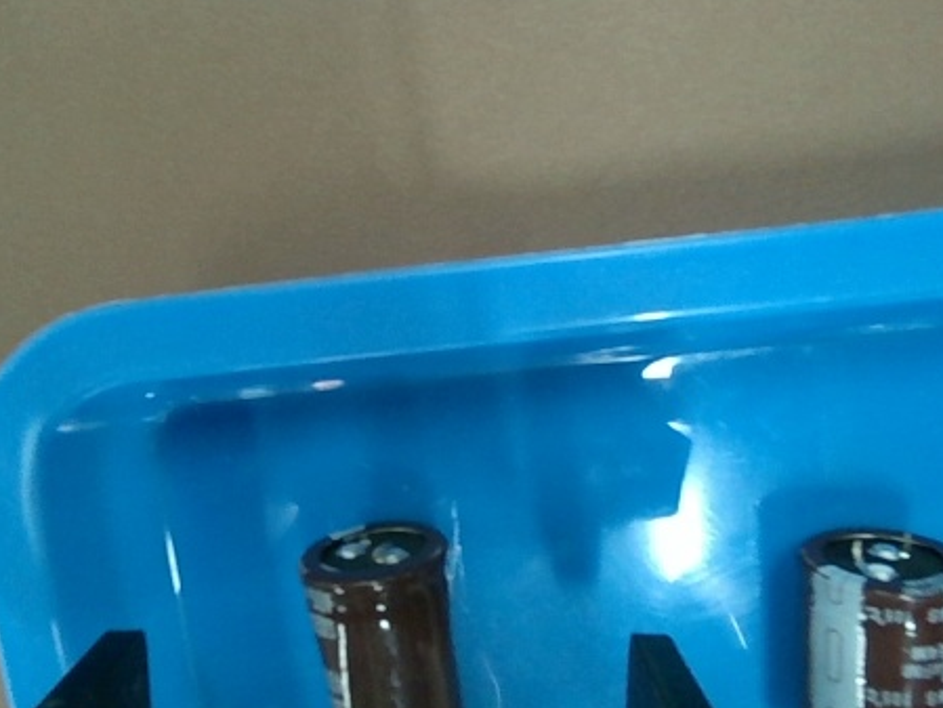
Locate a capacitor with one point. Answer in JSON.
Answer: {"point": [391, 688]}
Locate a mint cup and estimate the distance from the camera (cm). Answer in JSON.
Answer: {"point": null, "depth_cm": null}
